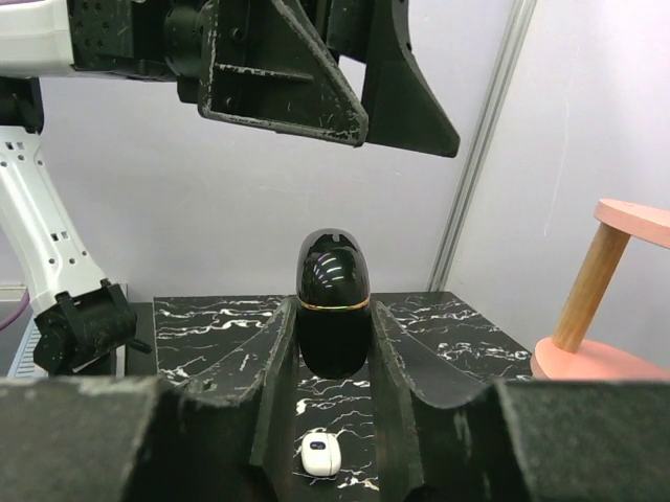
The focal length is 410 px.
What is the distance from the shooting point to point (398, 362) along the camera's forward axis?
8.8 centimetres

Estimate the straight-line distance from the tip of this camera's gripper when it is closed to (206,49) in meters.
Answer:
0.132

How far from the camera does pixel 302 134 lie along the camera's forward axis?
17.9 cm

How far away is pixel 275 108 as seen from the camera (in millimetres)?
188

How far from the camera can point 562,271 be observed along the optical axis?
78.0 centimetres

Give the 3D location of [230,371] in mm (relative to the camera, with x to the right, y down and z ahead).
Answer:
(-22, 24, 84)

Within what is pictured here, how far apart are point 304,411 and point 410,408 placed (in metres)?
0.537

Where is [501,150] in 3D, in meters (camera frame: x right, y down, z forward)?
(0.361, -0.234, 0.905)

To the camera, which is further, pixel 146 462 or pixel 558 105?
pixel 558 105

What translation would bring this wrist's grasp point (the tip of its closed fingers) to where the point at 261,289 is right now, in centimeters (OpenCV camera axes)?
(-16.5, 5.3, 73.0)

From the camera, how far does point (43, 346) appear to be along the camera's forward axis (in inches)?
16.60

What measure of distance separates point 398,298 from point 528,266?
288 millimetres

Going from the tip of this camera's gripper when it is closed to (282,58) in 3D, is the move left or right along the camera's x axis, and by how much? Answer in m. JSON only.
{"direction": "left", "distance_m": 0.024}

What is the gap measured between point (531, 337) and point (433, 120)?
29.03 inches

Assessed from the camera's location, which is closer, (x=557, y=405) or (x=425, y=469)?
(x=557, y=405)

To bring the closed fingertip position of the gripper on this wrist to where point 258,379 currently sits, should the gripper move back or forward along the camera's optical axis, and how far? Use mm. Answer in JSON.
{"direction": "back", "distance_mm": 70}

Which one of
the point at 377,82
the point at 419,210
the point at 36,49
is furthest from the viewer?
the point at 419,210

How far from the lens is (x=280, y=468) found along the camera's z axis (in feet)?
0.287

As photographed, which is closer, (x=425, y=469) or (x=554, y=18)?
(x=425, y=469)

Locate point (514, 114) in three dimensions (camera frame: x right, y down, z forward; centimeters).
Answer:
(37.6, -30.3, 87.3)

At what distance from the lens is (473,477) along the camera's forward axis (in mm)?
40

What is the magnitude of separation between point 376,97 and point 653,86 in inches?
24.63

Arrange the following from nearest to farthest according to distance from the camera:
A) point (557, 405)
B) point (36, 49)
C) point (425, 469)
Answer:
1. point (557, 405)
2. point (425, 469)
3. point (36, 49)

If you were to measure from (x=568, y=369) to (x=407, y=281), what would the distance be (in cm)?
63.2

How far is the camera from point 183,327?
0.677 meters

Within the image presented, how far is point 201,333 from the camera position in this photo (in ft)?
2.213

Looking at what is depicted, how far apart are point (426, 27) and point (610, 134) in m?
0.394
